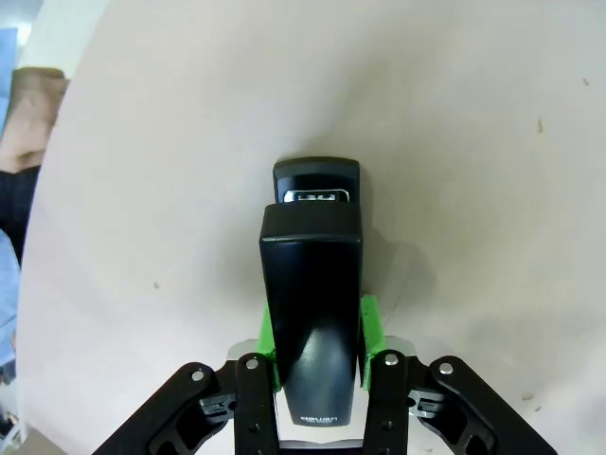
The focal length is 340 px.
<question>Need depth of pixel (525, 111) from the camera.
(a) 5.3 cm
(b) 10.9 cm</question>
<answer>b</answer>
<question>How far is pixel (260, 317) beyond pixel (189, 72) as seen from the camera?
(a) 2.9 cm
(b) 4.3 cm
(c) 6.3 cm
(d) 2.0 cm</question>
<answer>b</answer>
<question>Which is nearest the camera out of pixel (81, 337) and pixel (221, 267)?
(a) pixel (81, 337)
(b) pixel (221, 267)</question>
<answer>b</answer>
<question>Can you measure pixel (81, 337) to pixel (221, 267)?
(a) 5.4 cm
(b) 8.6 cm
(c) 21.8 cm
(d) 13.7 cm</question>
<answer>d</answer>
